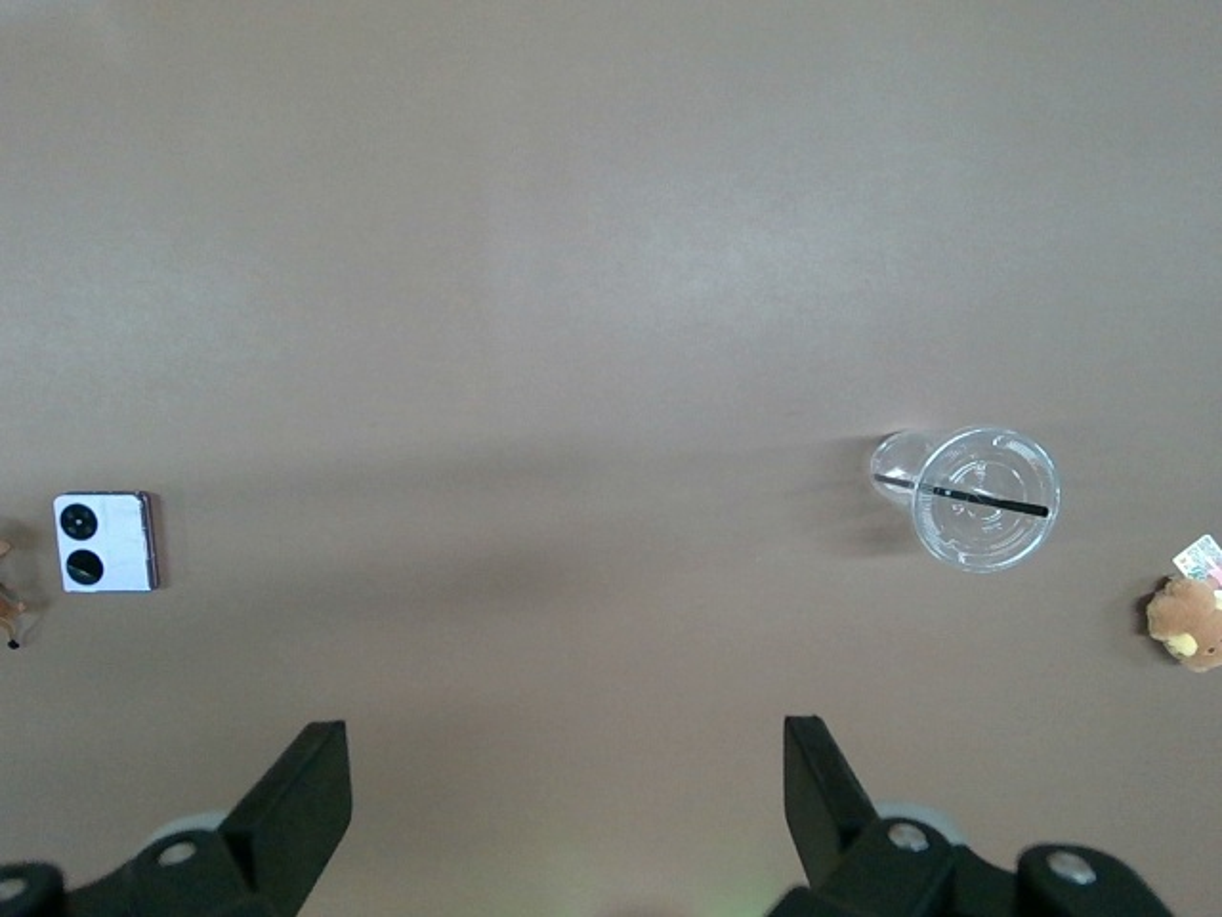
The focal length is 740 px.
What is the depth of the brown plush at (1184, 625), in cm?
63.7
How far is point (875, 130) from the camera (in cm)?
58.1
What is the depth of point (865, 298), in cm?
60.2
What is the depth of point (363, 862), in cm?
68.5
